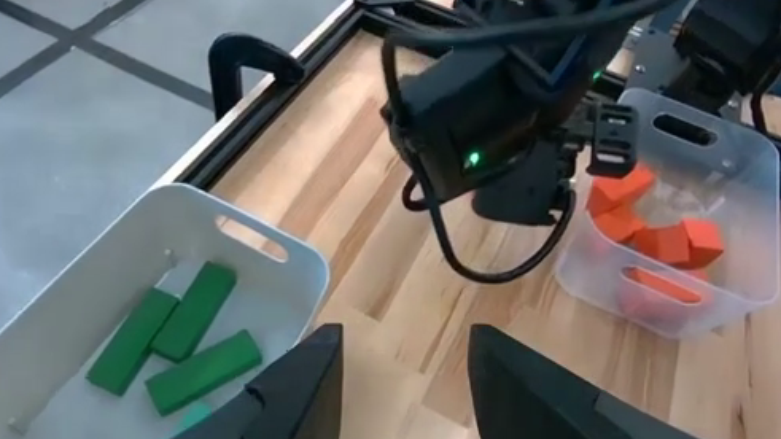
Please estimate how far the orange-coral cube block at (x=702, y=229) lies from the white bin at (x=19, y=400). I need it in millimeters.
533 mm
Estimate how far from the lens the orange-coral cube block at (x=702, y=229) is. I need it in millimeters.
447 mm
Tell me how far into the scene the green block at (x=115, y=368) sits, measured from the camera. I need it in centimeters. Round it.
34 cm
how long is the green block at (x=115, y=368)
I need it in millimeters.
74 mm
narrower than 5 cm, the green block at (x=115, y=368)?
Yep
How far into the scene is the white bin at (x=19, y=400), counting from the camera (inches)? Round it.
12 in
